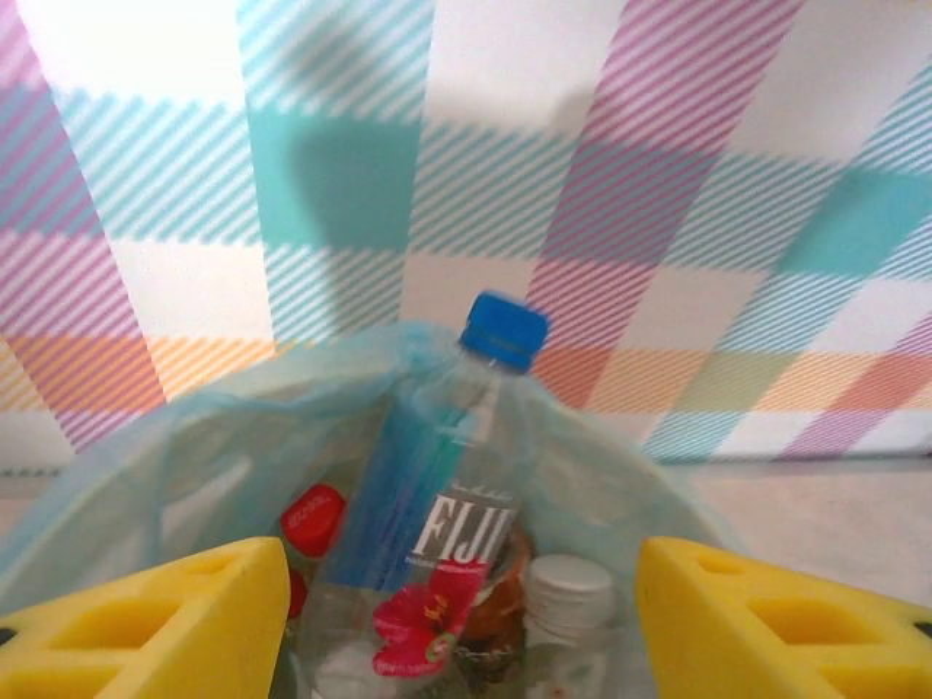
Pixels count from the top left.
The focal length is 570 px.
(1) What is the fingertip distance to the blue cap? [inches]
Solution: 4.9
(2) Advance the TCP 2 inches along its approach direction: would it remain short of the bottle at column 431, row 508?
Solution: Yes
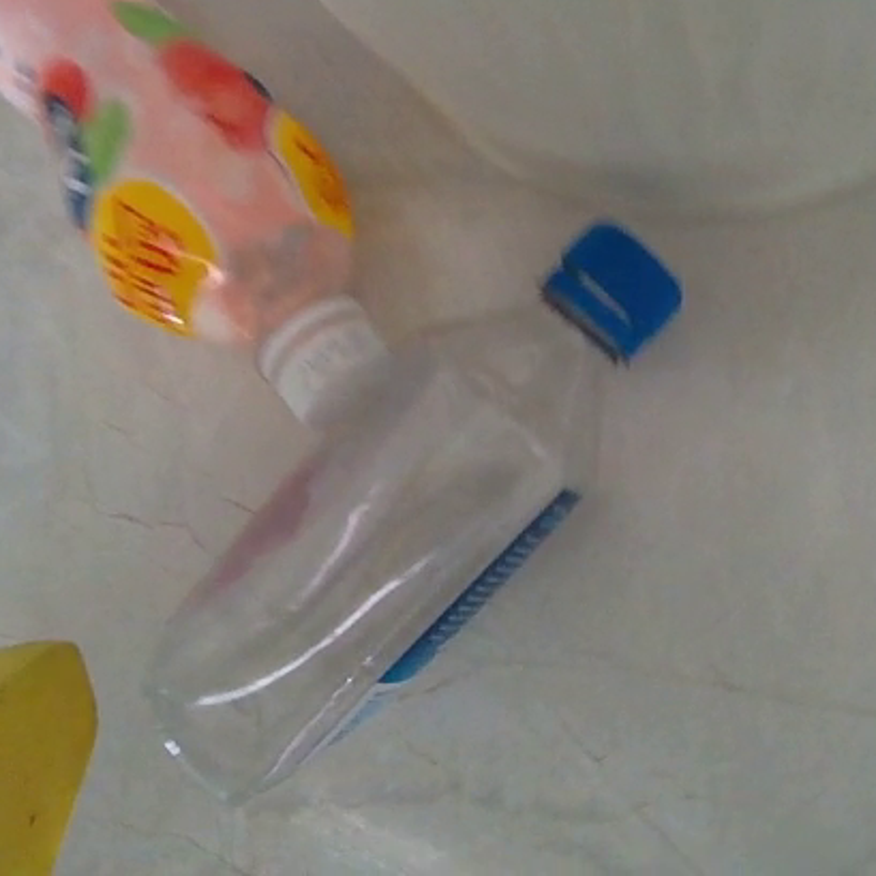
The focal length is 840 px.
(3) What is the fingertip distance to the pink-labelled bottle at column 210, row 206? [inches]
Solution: 5.8
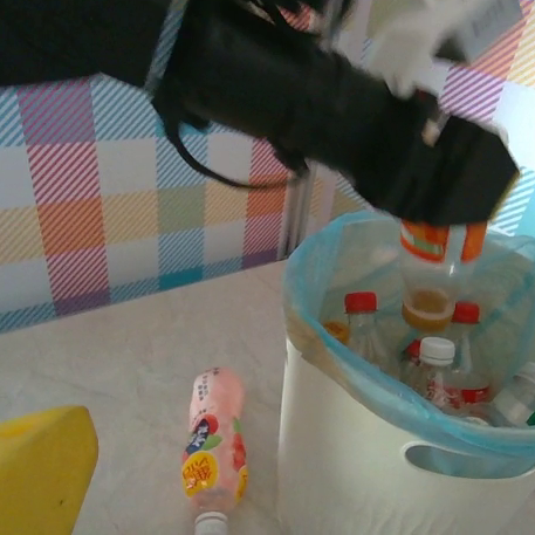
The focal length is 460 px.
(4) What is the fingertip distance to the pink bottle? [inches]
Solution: 16.6
